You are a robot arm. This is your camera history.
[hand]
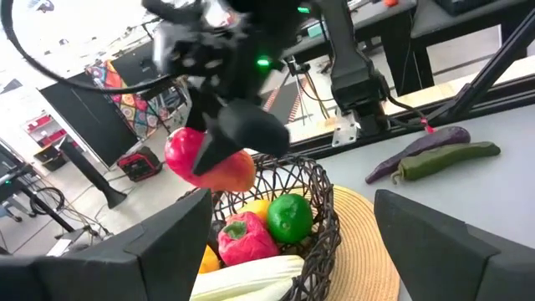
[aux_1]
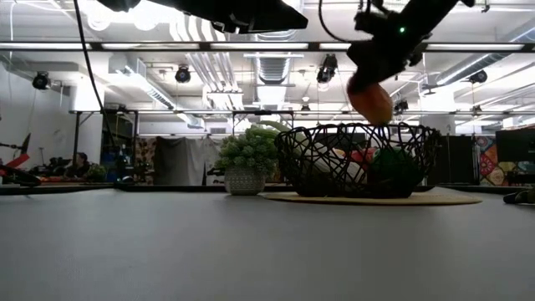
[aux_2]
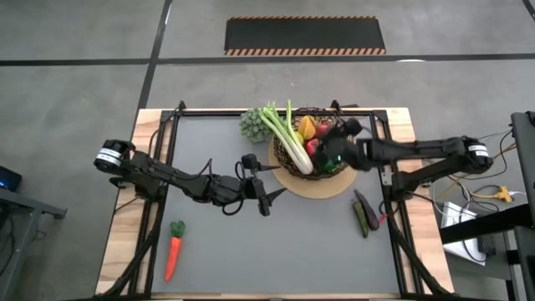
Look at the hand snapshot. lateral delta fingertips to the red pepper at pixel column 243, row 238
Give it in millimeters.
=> left by 45 millimeters
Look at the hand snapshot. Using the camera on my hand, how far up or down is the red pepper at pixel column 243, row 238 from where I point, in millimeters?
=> down by 164 millimeters
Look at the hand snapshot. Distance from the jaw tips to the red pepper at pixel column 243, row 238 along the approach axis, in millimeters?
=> approx. 189 millimeters
